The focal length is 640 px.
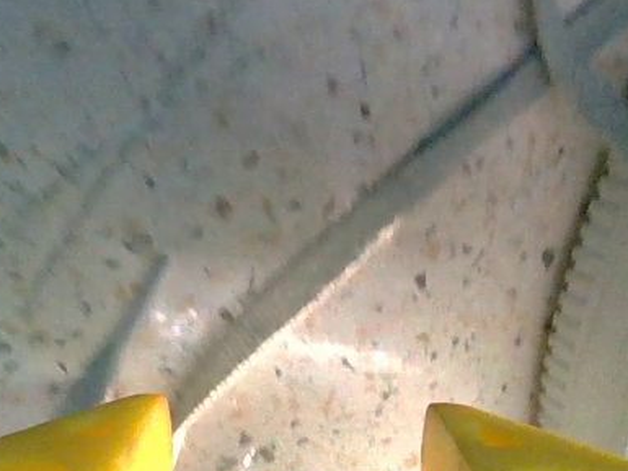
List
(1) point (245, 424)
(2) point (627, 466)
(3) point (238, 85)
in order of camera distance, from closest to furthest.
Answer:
(2) point (627, 466), (3) point (238, 85), (1) point (245, 424)

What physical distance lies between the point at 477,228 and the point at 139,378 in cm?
6.6

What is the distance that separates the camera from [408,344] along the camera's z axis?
0.410 feet

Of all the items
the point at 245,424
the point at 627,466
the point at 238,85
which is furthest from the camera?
the point at 245,424

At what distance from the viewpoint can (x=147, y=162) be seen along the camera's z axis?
9.5 cm

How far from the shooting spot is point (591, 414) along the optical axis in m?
0.13

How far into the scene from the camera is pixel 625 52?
11.4 cm

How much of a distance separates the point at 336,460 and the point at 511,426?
2.21 inches

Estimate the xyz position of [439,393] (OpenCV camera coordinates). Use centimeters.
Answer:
(2.6, 3.2, 13.3)

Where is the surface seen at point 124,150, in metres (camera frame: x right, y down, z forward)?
(-0.028, -0.013, 0.093)

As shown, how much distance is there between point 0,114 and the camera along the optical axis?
85 millimetres

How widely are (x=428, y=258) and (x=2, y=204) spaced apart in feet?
0.24

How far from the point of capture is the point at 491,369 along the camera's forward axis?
135 millimetres

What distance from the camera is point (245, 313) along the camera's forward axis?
0.11 m

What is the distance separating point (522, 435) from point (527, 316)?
5.6 cm

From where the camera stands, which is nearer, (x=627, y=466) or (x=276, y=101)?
(x=627, y=466)

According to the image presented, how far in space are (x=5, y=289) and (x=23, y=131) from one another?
0.03 metres

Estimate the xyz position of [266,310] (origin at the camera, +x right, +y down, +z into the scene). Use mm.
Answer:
(-8, 13, 112)

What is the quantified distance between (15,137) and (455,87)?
70 millimetres

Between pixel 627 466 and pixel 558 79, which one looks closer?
pixel 627 466

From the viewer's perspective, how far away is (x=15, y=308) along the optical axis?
0.10 meters

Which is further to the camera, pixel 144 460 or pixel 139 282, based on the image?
pixel 139 282

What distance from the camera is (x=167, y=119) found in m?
0.09
